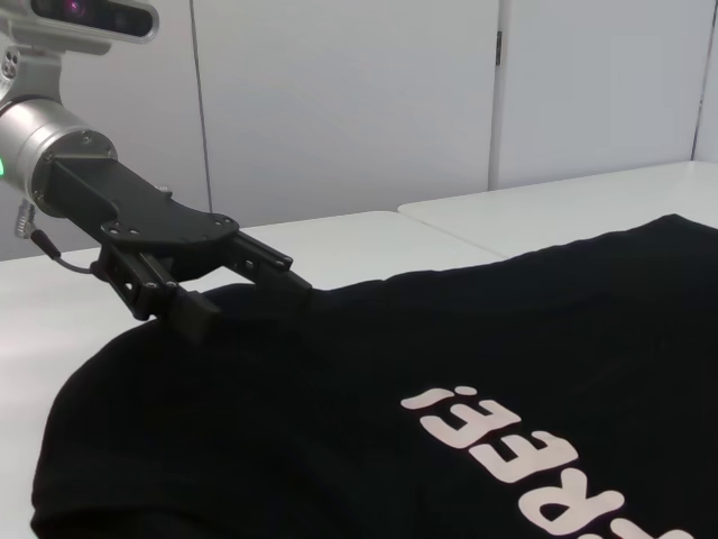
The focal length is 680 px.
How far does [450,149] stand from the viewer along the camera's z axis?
943 millimetres

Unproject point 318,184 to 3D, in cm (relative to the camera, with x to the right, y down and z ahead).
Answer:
(-6.1, -11.1, 87.1)

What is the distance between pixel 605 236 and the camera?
752mm

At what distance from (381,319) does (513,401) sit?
0.141 metres

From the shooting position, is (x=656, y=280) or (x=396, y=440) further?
(x=656, y=280)

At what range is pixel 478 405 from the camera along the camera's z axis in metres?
0.412

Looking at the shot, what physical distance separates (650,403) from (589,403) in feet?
0.119

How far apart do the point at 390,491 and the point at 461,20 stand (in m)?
0.708

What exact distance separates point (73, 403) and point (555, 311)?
361 mm

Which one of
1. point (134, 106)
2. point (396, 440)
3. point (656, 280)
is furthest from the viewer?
point (134, 106)

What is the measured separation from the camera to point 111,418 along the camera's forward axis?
0.390m

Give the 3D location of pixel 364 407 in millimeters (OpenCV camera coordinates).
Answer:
(-1, 82, 408)

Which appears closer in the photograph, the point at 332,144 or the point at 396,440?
the point at 396,440

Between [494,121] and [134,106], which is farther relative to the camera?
[494,121]

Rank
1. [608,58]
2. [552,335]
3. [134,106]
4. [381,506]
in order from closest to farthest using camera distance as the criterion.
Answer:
[381,506] → [552,335] → [134,106] → [608,58]

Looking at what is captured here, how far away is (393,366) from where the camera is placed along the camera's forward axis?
45.8cm

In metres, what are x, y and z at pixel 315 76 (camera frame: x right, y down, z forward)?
(-0.060, -0.234, 0.823)

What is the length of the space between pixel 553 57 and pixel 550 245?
0.366 m

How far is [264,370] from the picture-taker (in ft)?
1.459

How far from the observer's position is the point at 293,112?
0.825 m

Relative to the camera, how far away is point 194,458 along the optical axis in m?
0.357

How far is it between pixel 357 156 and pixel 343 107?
66mm

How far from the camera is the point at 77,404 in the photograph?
0.400 meters
